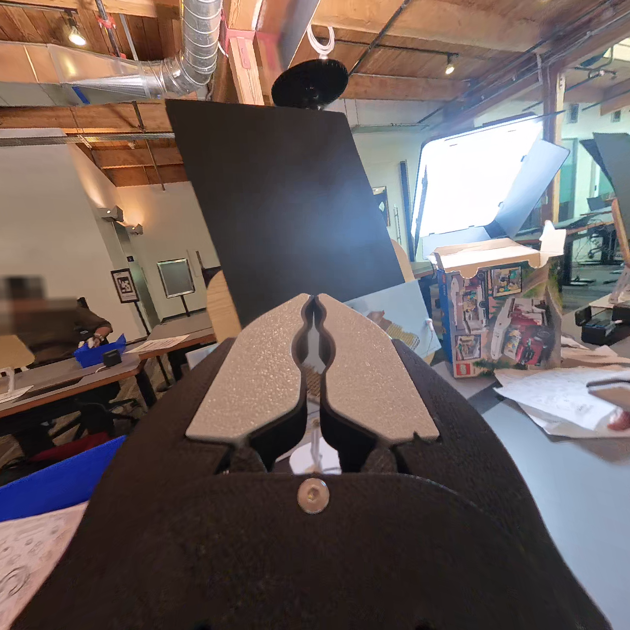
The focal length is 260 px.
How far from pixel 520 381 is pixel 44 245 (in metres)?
4.872

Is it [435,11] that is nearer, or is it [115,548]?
[115,548]

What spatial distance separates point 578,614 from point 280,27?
9.745 ft

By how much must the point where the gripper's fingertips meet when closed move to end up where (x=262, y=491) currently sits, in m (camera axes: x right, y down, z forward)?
(-0.009, 0.042, -0.094)

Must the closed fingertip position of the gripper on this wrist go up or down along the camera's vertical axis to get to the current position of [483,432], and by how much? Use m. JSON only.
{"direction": "down", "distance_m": 0.038}

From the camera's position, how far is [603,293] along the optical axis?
2942 millimetres

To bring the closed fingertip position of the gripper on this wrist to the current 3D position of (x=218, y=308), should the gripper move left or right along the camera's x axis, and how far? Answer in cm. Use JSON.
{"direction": "left", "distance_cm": 11.6}

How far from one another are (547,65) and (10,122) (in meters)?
7.131

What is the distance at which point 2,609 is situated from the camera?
286 millimetres

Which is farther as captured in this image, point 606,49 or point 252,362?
point 606,49

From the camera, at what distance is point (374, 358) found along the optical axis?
0.088 metres

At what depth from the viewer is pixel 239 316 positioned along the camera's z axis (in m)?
0.326

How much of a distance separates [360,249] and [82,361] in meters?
1.845

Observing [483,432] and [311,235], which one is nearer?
[483,432]

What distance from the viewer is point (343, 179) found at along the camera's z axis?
432 millimetres

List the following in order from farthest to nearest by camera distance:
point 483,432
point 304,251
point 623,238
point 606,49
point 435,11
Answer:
point 606,49 → point 435,11 → point 623,238 → point 304,251 → point 483,432

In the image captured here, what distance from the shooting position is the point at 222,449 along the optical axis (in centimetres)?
6.2

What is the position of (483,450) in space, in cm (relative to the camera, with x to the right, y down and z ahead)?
(3.9, 3.2, 6.2)

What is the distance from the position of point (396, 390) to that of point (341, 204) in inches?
15.59

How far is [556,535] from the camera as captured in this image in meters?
0.306

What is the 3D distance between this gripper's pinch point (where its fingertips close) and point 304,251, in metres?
0.247

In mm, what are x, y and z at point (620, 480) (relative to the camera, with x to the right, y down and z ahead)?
(403, 218, 349)

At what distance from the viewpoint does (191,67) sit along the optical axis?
2.144m

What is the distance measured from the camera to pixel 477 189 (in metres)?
0.605

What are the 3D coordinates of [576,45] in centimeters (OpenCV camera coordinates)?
(345.3, -355.2, 348.8)

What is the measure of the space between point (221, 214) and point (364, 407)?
0.335 meters

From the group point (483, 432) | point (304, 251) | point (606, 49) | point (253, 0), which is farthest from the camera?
point (606, 49)
